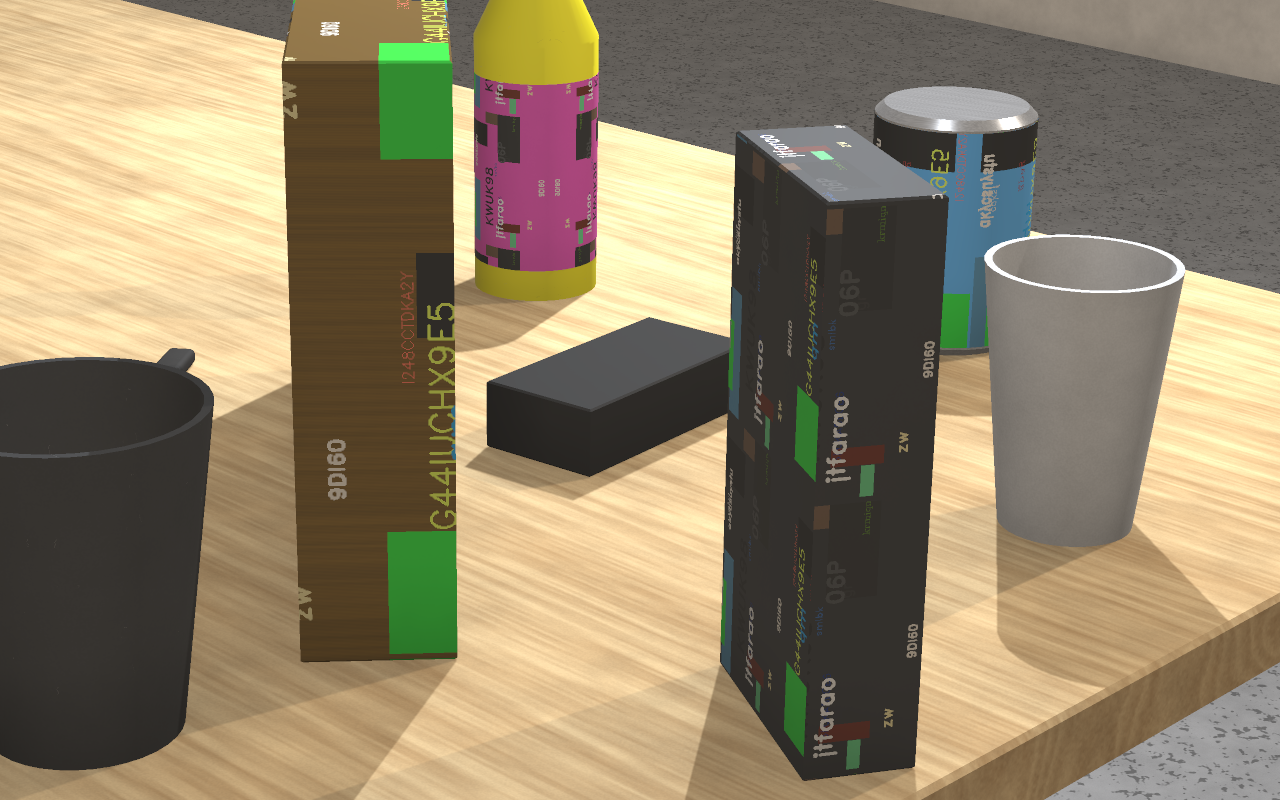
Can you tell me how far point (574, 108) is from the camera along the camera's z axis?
1219 mm

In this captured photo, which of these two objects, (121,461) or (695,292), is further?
(695,292)

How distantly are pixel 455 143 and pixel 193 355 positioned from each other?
0.411m

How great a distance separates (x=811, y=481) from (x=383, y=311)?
0.514 ft

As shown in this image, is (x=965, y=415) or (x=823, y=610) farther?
(x=965, y=415)

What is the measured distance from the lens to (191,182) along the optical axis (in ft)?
4.710

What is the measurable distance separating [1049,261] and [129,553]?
39.6 centimetres

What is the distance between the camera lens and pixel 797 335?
76.7 centimetres

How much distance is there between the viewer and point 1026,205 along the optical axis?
1.169 meters

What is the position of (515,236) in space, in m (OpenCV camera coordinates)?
(-0.060, -0.078, 1.235)

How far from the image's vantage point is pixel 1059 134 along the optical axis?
4.392 meters

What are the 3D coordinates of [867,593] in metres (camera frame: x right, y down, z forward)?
(0.069, 0.059, 0.780)

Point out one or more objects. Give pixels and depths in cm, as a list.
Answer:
- cup (98, 556): 76.5 cm

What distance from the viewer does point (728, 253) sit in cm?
132.5

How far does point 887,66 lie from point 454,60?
0.816 metres

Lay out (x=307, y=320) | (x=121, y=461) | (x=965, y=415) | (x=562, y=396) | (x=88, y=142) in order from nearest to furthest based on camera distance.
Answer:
(x=121, y=461)
(x=307, y=320)
(x=562, y=396)
(x=965, y=415)
(x=88, y=142)

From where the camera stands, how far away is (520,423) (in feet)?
3.432

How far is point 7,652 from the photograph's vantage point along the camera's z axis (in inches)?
30.72
